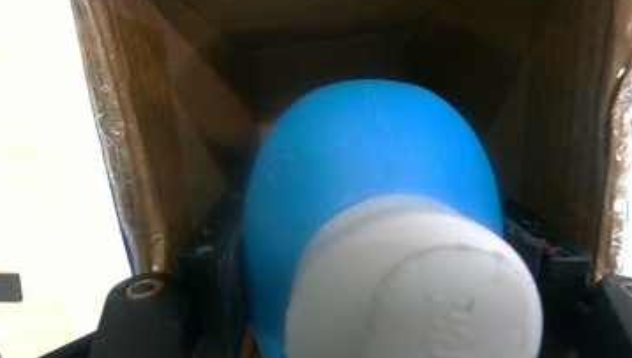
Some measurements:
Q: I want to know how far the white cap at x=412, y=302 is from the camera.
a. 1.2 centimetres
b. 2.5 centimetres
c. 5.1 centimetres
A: c.
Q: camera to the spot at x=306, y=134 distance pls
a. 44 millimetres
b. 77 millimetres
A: b.
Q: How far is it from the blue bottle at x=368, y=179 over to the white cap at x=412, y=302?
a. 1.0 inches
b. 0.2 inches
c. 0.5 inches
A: a.
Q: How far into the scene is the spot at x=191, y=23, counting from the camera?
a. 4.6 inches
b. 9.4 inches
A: a.
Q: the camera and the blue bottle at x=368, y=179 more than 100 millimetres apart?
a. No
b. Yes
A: a.
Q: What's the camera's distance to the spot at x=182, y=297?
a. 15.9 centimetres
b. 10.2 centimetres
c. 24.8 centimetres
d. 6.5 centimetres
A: d.
